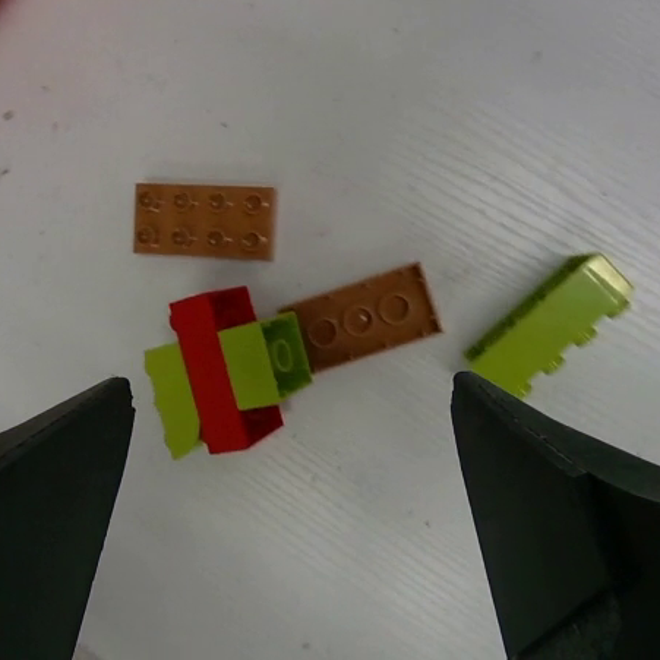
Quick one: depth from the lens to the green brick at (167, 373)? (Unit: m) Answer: 0.236
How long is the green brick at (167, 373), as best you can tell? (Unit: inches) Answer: 1.7
